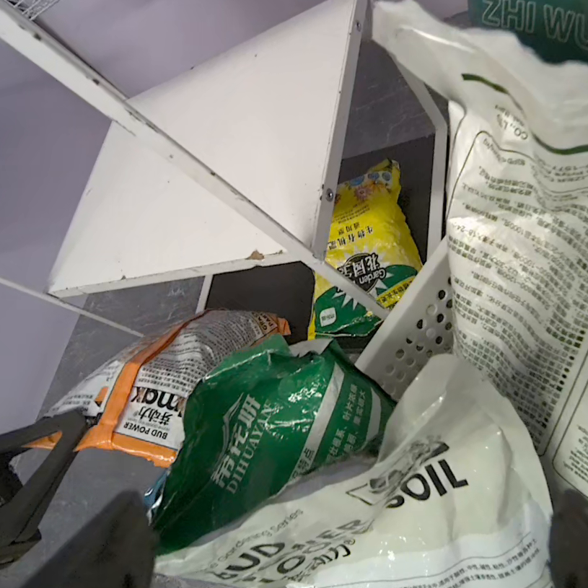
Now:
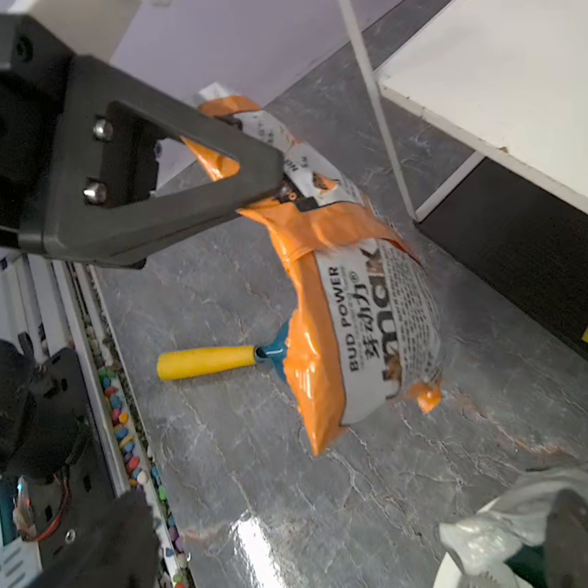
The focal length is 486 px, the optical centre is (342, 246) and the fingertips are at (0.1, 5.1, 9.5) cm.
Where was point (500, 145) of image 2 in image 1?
[120, 276]
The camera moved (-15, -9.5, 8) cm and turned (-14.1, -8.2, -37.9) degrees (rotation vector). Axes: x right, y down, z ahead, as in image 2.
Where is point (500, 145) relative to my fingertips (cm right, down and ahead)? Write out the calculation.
Same point in image 1: (120, 276)
Lens distortion: small
Corrected for the turn = (120, 276) rotated by (14.1, 8.2, 37.9) degrees = (253, 44)
Parallax in x = 253 - 500 = -247 px
Pixels from centre = 253 - 342 = -89 px
Depth = (focal length * move right - pixels from centre * move ahead) / parallax = (486 * (-15) - (-89) * 8) / (-247) = (-7290 - (-712)) / (-247) = -6578 / (-247) = 26.6 cm
Right of the camera: about 8.6 cm
Down from the camera: about -5.2 cm
From the fingertips = (right, down, depth) - fingertips = (8.6, -5.2, 26.6) - (0.1, 5.1, 9.5) = (8.5, -10.3, 17.1) cm
Would the fingertips close on that exact spot? no
